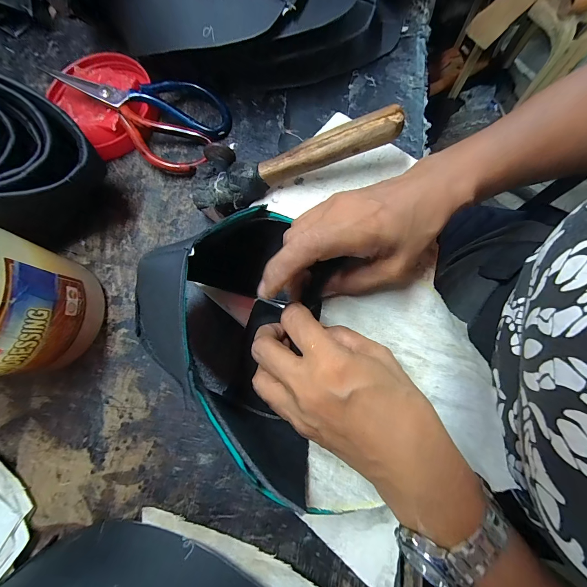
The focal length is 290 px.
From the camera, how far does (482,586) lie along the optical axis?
0.142 meters

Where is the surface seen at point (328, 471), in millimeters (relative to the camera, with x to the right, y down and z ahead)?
(23, 117, 192)

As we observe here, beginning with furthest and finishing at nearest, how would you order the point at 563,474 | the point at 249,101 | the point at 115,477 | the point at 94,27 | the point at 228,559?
the point at 94,27 > the point at 249,101 > the point at 115,477 > the point at 228,559 > the point at 563,474

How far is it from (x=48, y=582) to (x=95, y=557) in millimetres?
26

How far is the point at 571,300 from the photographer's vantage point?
15.2 centimetres

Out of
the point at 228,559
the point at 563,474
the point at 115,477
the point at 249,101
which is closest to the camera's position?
the point at 563,474

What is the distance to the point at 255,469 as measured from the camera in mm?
149

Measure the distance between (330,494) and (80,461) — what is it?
226 millimetres

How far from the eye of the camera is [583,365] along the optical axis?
0.459 feet

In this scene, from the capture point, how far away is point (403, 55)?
1.060 feet

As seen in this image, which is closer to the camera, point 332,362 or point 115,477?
point 332,362

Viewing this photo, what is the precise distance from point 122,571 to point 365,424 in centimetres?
21.1

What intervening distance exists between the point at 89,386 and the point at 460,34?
68.27 inches

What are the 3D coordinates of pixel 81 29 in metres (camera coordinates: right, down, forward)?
(-0.268, -0.334, 0.366)

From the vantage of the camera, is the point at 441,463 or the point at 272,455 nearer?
the point at 441,463

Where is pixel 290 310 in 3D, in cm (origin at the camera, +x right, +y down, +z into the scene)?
(-0.2, 1.1, 18.6)

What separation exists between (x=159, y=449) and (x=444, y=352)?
0.832ft

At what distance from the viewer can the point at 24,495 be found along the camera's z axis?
249 mm

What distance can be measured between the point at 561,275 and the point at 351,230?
0.387 feet

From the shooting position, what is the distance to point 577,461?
133 mm

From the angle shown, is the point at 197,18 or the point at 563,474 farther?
the point at 197,18

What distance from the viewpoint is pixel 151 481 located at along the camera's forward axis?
0.815 feet

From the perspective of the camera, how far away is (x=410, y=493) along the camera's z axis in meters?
0.151
